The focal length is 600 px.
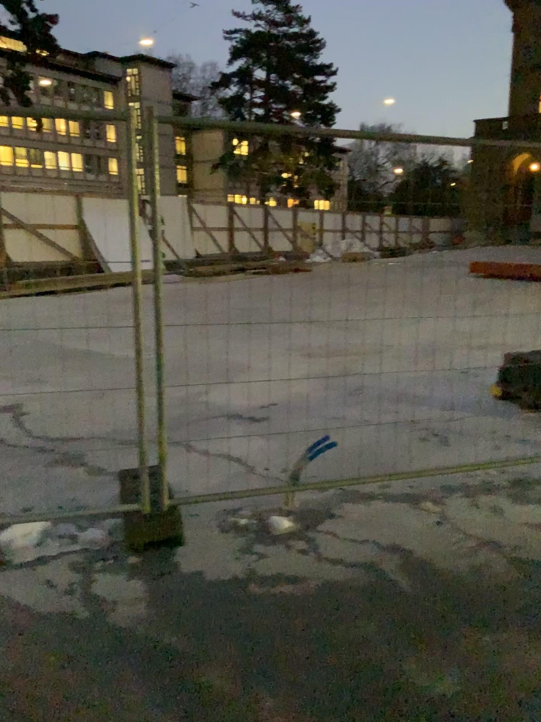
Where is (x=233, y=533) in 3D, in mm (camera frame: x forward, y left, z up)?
(2980, 177, -899)

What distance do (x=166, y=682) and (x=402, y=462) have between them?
2273 millimetres

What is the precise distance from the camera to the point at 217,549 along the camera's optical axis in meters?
2.82

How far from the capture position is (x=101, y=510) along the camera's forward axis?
3.05 metres

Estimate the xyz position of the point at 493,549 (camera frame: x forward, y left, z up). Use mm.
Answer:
(2893, -1086, -955)

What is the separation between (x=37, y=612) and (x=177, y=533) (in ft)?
2.50

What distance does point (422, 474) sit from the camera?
146 inches

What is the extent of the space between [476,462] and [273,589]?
192cm

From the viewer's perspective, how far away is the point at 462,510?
328 cm

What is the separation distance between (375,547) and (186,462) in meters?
1.39

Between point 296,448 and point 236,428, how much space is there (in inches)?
20.9

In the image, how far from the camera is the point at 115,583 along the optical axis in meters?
2.54

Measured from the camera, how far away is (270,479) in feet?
11.8

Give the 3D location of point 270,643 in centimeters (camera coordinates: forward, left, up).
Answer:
(223, 0, -108)

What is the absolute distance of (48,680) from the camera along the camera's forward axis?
201cm

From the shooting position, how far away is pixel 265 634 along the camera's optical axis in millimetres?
2270

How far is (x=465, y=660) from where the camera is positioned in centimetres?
216
